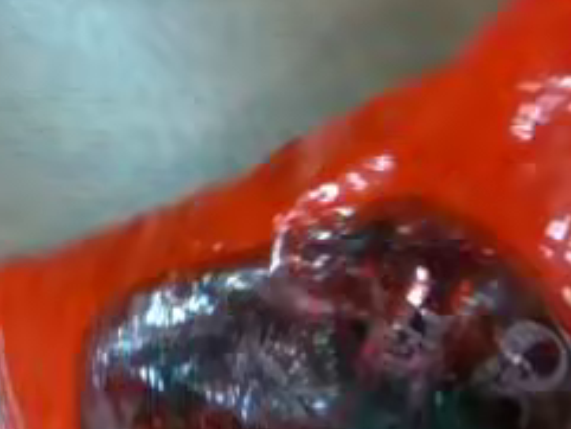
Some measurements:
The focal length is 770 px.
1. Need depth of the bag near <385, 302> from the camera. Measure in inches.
4.6 in or so.
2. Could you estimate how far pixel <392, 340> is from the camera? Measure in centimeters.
Approximately 11.7 cm.
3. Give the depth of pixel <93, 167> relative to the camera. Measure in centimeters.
It's 15.5 cm away.
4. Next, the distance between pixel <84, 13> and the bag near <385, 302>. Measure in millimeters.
84 mm or so.
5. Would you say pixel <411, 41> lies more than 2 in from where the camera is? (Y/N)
Y
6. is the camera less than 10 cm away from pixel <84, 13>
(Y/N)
N
